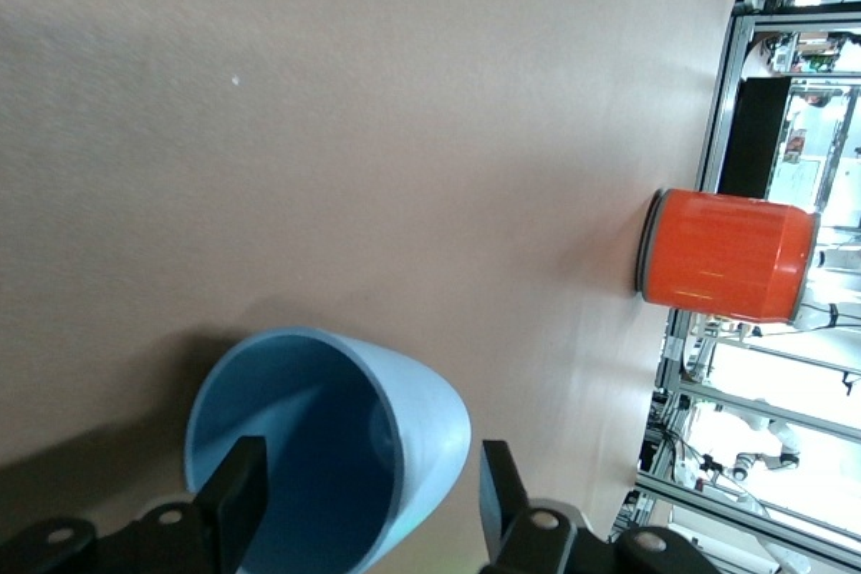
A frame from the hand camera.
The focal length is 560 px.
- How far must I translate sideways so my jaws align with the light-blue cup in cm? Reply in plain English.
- Roughly 0.8cm to the left for the light-blue cup.
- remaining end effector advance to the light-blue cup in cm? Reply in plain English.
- Close to 8.6cm.
